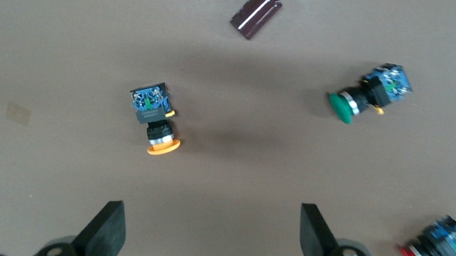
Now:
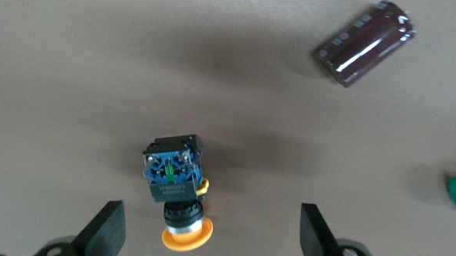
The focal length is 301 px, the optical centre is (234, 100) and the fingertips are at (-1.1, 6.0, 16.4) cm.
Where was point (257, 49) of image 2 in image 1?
[196, 23]
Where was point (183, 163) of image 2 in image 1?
[155, 96]
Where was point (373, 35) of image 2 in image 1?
[256, 6]
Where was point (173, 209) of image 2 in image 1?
[151, 128]
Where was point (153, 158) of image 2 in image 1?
[137, 94]
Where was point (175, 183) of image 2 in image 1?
[151, 109]
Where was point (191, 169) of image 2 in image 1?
[160, 99]
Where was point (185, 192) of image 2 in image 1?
[158, 115]
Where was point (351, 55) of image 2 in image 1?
[245, 18]
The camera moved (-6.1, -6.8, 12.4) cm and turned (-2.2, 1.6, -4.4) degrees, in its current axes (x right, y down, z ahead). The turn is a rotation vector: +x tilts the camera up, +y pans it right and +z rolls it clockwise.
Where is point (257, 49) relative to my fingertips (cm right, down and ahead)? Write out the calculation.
Same point in image 1: (196, 23)
Lens distortion: small
With the camera's turn undone = (196, 23) rotated by (2.2, -1.6, 4.4) degrees = (194, 7)
Disparity in x = 194 - 257 = -63 px
Pixels from centre = 194 - 234 = -40 px
Depth = (focal length · move right - pixels from centre · move ahead) / disparity = (301 · (-6.1) - (-40) · 12.4) / (-63) = (-1836.1 - (-496)) / (-63) = -1340.1 / (-63) = 21.3 cm
Right of the camera = (x - centre x) · depth / focal length = (257 - 234) · 21.3 / 301 = 1.6 cm
Down from the camera = (y - centre y) · depth / focal length = (49 - 100) · 21.3 / 301 = -3.6 cm
Offset = (right, down, depth) - fingertips = (1.6, -3.6, 21.3) - (-1.1, 6.0, 16.4) = (2.7, -9.6, 4.9) cm
Between the fingers? no
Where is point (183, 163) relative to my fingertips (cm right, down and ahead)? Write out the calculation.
Same point in image 1: (155, 96)
Lens distortion: small
With the camera's turn undone = (155, 96) rotated by (2.2, -1.6, 4.4) degrees = (147, 78)
Disparity in y = 78 - 163 = -85 px
Pixels from centre = 78 - 100 = -22 px
Depth = (focal length · move down - pixels from centre · move ahead) / disparity = (301 · (-6.8) - (-22) · 12.4) / (-85) = (-2046.8 - (-272.8)) / (-85) = -1774 / (-85) = 20.9 cm
Right of the camera = (x - centre x) · depth / focal length = (183 - 234) · 20.9 / 301 = -3.5 cm
Down from the camera = (y - centre y) · depth / focal length = (163 - 100) · 20.9 / 301 = 4.4 cm
Offset = (right, down, depth) - fingertips = (-3.5, 4.4, 20.9) - (-1.1, 6.0, 16.4) = (-2.4, -1.6, 4.5) cm
Between the fingers? no
